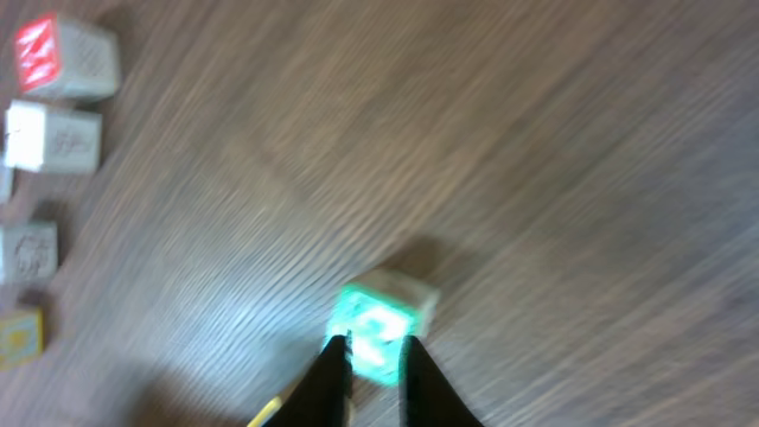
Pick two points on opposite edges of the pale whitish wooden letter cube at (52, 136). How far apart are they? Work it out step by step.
True size ~ 3.2 cm
Edge pixels: (50, 171), (54, 109)
Size in the image = sqrt((54 - 50)**2 + (171 - 109)**2) = 62 px
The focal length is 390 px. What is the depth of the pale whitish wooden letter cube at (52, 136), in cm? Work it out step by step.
Distance = focal length * true size / size in the image = 390 * 3.2 / 62 = 20.1 cm
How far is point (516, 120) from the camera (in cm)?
14.1
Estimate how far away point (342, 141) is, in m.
0.166
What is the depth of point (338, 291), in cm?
17.1
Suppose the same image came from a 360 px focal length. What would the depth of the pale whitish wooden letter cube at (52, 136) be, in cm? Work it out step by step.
Distance = focal length * true size / size in the image = 360 * 3.2 / 62 = 18.6 cm
